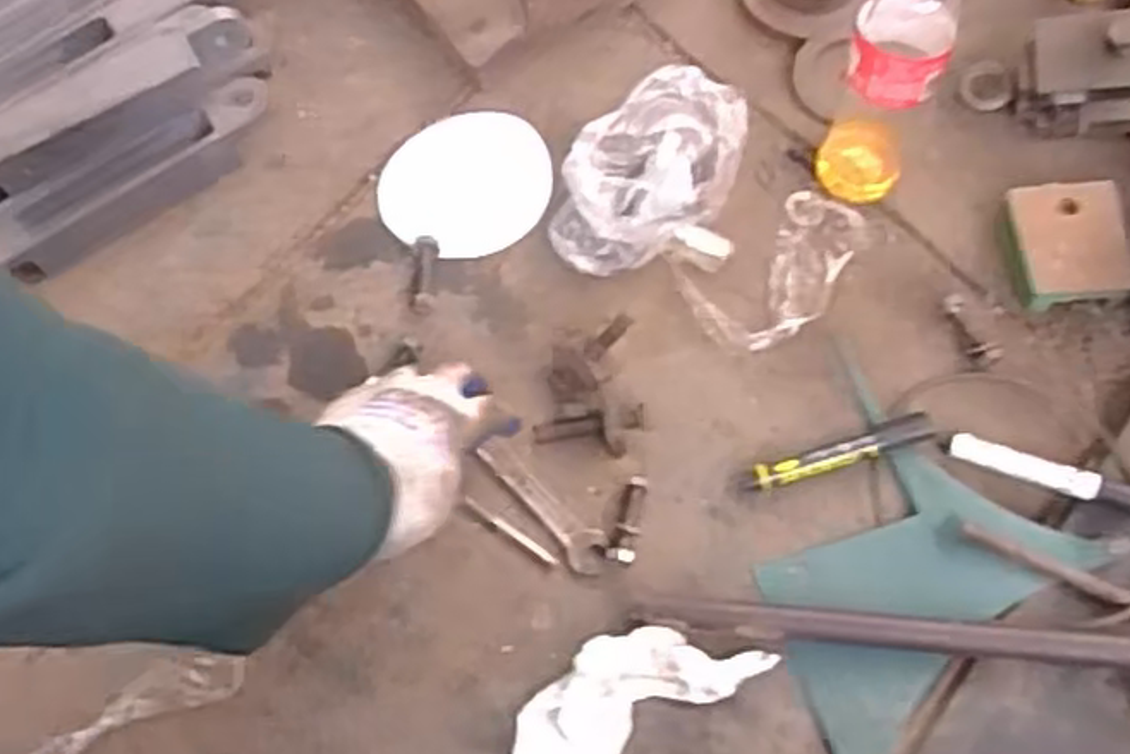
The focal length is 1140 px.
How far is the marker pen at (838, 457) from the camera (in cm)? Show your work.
Edges: (739, 486), (932, 421)
Actual size across the line of sight ≈ 13.4 cm
Apparent size = √((932 - 739)² + (486 - 421)²) = 204 px
Depth = focal length × actual size / apparent size = 1140 × 13.4 / 204 = 74.9 cm
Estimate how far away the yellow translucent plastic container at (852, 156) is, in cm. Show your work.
Edges: (813, 162), (900, 162)
Actual size across the line of sight ≈ 6.5 cm
Apparent size = 900 - 813 = 87 px
Depth = focal length × actual size / apparent size = 1140 × 6.5 / 87 = 85.2 cm
